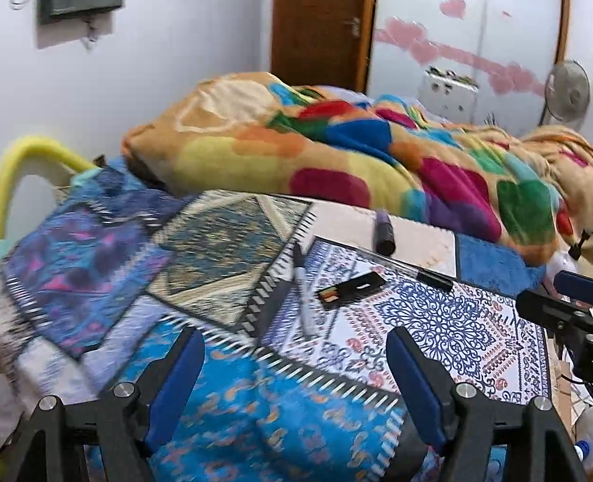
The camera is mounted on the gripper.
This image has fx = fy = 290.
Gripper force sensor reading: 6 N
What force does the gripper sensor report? The gripper sensor reports a force of 6 N.
Find out if the patterned bed cover @ 437,325 is farther than 10 cm from the camera Yes.
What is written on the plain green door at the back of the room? The door at the back is brown rather than green, and no writing is visible on it.
Out of the bright multicoloured blanket @ 342,150 and the dark tube @ 383,232, which is closer in? The dark tube.
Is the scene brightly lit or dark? The scene is brightly lit.
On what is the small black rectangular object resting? It is resting on the patchwork-style patterned cover.
